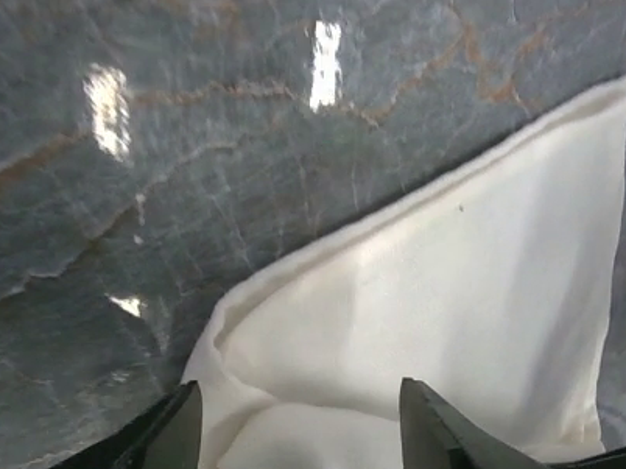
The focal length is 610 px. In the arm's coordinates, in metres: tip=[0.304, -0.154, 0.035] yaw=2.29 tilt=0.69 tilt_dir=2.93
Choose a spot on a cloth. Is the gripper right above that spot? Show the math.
Cloth: pixel (472, 287)
Spot straight below the gripper: (243, 347)
Error right in the picture: about 0.094 m
Error up in the picture: about -0.007 m (measured in the arm's xy plane; from this camera angle, the point appears above the landing spot)
Picture right, in the arm's axes = (cos(yaw), sin(yaw)) = (cos(2.29), sin(2.29)) = (-0.659, 0.752)
Picture up, in the arm's axes = (-sin(yaw), cos(yaw)) = (-0.752, -0.659)
Move = error right * picture right + error up * picture up = 0.094 * (-0.659, 0.752) + (-0.007) * (-0.752, -0.659) = (-0.057, 0.075) m
New position = tip + move = (0.304, -0.154) + (-0.057, 0.075) = (0.247, -0.079) m
Length of the move = sqrt((-0.057)^2 + 0.075^2) = 0.094 m
Lined up (within 0.02 m)? 0.094 >= 0.02, so no
